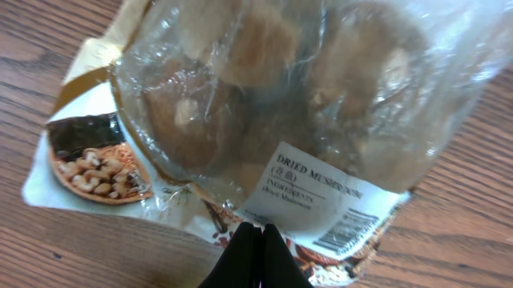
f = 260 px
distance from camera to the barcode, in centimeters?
The camera is 9.4 cm from the barcode.

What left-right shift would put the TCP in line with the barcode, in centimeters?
From here, 3.2 cm right.

